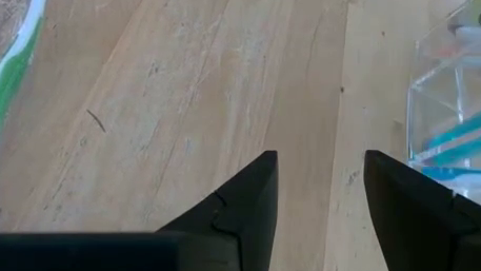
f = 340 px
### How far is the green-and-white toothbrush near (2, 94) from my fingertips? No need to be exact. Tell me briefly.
Straight-line range from the fingertips to the green-and-white toothbrush near (2, 94): 5 inches.

